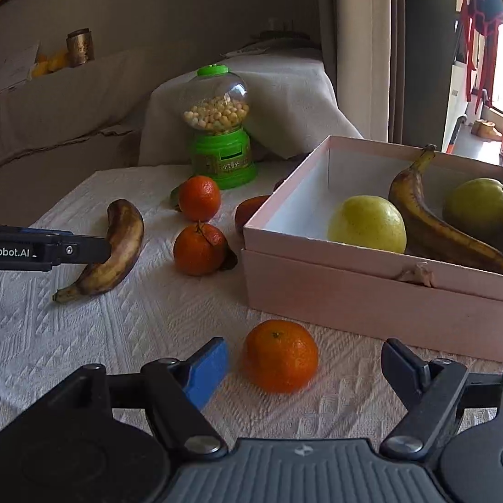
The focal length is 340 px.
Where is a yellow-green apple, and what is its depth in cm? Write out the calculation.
Location: (366, 224)
Opposite edges: (332, 216), (404, 227)
Size in the image = √((404 - 332)² + (227 - 216)²) = 73 px
Physical size ≈ 5.4 cm
Distance from the camera = focal length × physical size / size in the image = 340 × 5.4 / 73 = 25.2 cm
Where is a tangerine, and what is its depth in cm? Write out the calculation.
Location: (280, 354)
Opposite edges: (243, 350), (318, 364)
Size in the image = √((318 - 243)² + (364 - 350)²) = 76 px
Physical size ≈ 4.1 cm
Distance from the camera = focal length × physical size / size in the image = 340 × 4.1 / 76 = 18.3 cm
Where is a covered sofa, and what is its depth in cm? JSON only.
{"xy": [46, 106], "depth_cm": 91.1}
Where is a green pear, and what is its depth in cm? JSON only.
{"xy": [476, 204], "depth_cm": 26.1}
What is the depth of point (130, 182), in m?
0.43
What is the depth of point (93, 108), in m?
0.92
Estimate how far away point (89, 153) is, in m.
0.77
